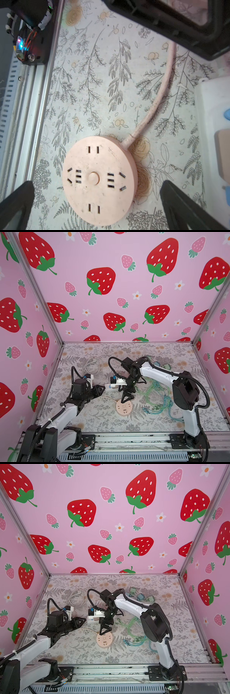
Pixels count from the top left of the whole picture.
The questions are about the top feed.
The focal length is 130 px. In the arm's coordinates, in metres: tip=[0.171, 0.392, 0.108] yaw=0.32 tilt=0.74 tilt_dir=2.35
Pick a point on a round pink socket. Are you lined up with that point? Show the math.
Round pink socket: pixel (94, 194)
Spot straight below the gripper: (117, 169)
Offset right in the image ≈ -0.030 m
Offset up in the image ≈ -0.030 m
Image right, in the arm's axes = (cos(yaw), sin(yaw)) = (cos(0.32), sin(0.32)) = (0.949, 0.315)
Image up, in the arm's axes = (-sin(yaw), cos(yaw)) = (-0.315, 0.949)
Move = offset right × image right + offset up × image up = -0.030 × (0.949, 0.315) + (-0.030) × (-0.315, 0.949) = (-0.019, -0.038) m
Goal = tip + move = (0.171, 0.392) + (-0.019, -0.038) = (0.152, 0.354) m
Distance to move = √((-0.019)² + (-0.038)²) = 0.042 m
Lined up (within 0.02 m)? 0.042 ≥ 0.02, so no
